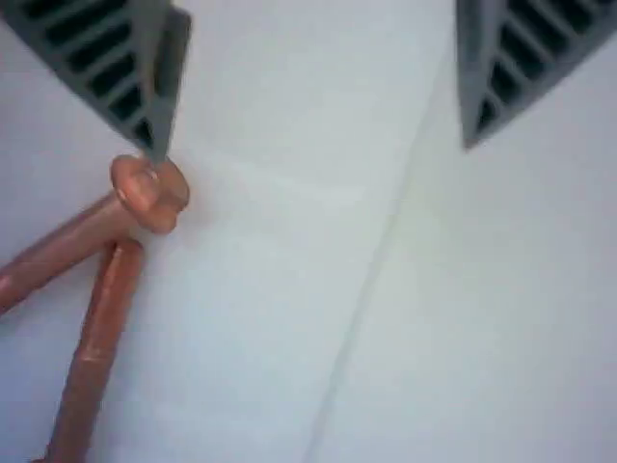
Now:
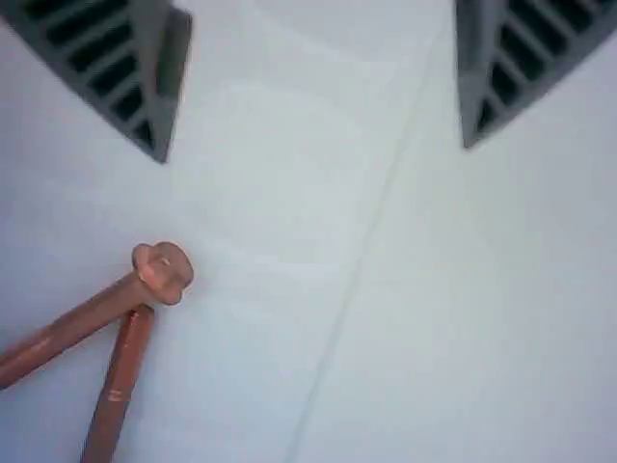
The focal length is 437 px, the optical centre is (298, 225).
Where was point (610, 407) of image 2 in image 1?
out of view
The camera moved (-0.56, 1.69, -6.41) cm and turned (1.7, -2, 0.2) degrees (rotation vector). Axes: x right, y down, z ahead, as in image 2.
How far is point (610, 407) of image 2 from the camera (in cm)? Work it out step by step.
Match in image 1: out of view, so can't triangulate
Estimated depth ≈ 25.5 cm
